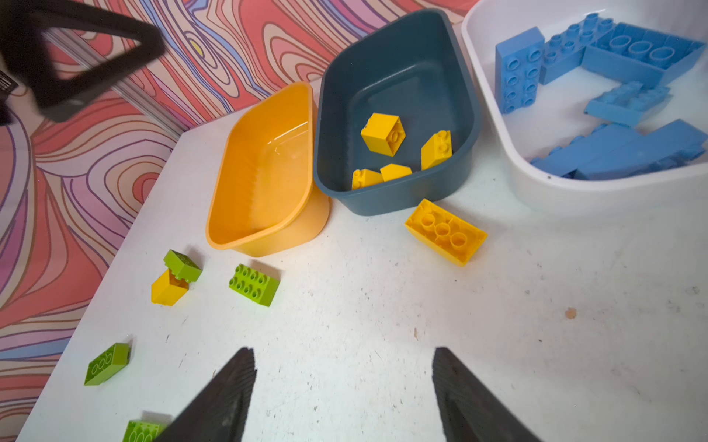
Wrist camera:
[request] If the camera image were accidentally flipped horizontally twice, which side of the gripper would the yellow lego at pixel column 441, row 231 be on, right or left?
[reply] right
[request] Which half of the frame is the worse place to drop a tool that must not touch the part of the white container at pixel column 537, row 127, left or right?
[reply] right
